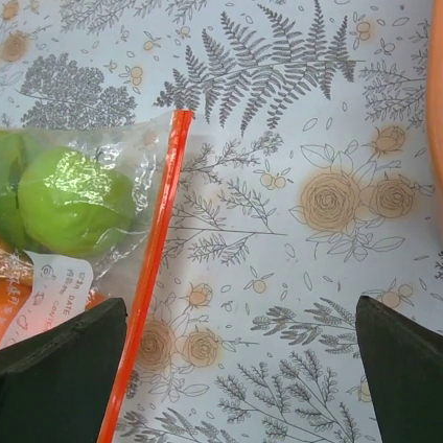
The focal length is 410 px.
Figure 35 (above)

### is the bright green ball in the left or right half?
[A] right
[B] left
[B]

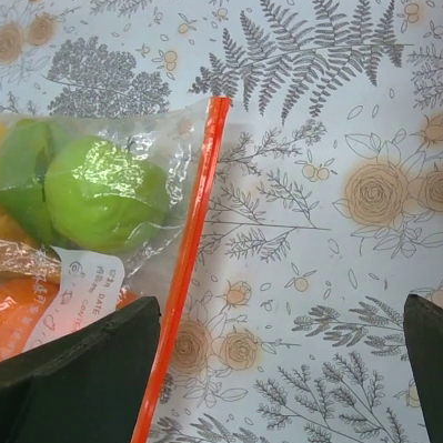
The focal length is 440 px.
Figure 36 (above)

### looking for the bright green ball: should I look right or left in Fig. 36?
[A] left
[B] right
[A]

